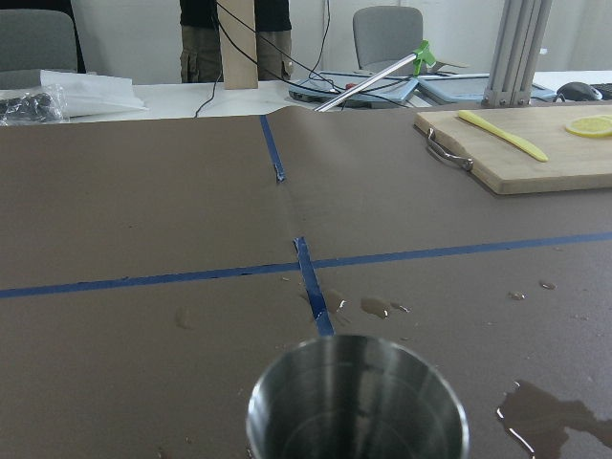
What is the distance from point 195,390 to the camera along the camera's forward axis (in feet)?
0.81

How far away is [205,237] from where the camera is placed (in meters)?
0.38

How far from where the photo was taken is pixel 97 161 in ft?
1.73

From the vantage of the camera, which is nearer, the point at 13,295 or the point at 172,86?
the point at 13,295

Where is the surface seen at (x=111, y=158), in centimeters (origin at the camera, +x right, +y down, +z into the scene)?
(-23.4, -8.9, 53.5)

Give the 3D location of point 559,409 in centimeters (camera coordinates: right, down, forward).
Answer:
(13.5, 9.5, 23.6)

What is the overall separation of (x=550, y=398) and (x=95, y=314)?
284 millimetres

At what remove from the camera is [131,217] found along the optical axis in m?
0.41

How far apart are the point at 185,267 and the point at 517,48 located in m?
0.60

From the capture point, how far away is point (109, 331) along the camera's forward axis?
0.29 metres

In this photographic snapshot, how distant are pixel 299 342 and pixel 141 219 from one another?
21.3 centimetres

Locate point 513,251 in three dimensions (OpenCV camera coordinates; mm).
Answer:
(170, 16, 366)

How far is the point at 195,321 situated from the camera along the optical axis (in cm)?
29.4

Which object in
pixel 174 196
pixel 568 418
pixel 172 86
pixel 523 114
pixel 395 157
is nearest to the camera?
pixel 568 418

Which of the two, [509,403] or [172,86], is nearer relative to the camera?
[509,403]

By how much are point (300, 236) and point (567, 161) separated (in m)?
0.32

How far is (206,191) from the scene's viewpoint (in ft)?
1.50

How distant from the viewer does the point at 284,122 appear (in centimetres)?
64.7

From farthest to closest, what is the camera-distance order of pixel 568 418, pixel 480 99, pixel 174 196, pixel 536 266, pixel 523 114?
pixel 480 99, pixel 523 114, pixel 174 196, pixel 536 266, pixel 568 418

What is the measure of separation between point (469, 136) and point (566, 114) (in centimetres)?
19.4

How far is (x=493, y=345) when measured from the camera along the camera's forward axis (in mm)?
276

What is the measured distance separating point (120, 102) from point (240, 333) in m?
0.93
